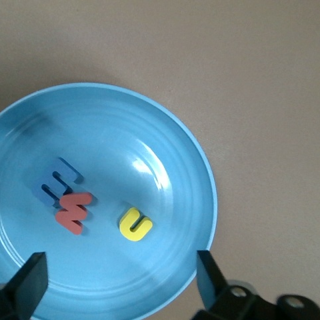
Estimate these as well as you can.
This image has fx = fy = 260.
wrist-cam end effector alignment to the blue plate near x=191, y=153 = right: 5 centimetres, then up: 6 centimetres
